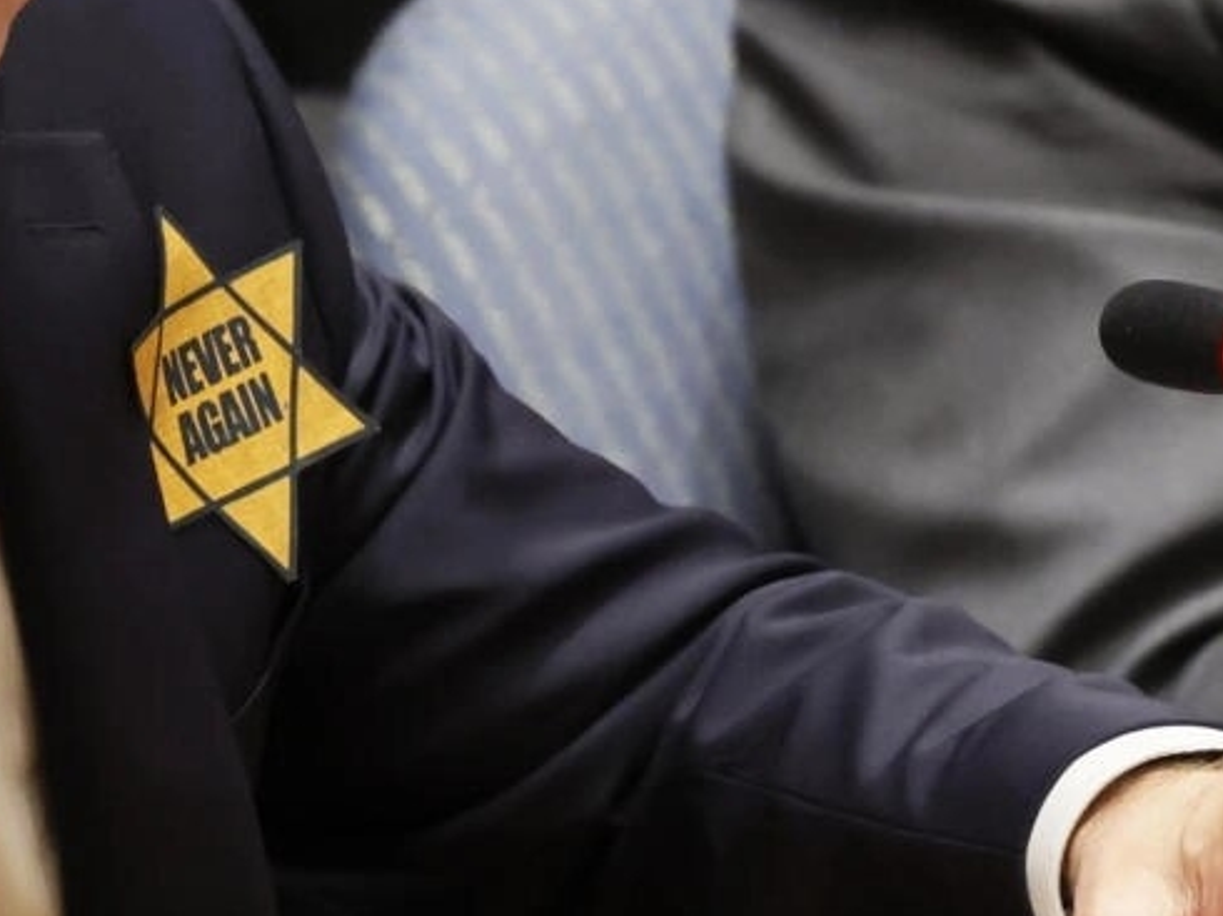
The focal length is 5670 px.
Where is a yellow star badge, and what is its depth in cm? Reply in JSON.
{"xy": [235, 398], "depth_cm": 172.9}
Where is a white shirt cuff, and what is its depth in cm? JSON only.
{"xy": [1086, 794], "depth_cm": 163.3}
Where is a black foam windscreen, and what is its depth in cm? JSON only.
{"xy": [1171, 333], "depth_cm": 166.0}
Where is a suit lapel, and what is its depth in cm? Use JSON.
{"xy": [96, 567], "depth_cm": 165.2}
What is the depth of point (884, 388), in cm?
222.0
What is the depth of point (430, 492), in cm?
181.6
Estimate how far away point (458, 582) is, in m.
1.800
